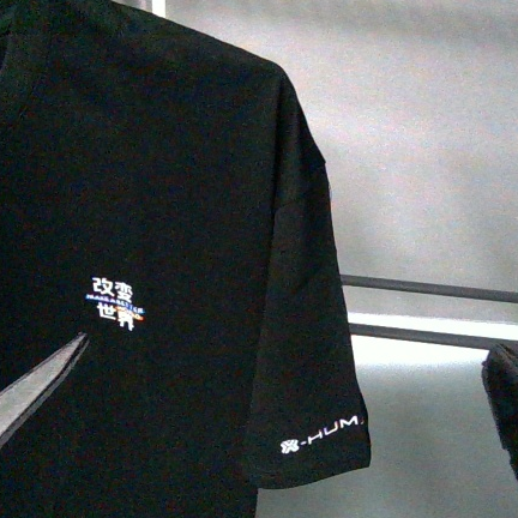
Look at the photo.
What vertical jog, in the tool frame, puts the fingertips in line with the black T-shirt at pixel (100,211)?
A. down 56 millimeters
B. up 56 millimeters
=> A
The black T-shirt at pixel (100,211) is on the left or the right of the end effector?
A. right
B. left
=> B
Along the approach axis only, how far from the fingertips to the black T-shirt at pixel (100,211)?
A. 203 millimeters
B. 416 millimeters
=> A
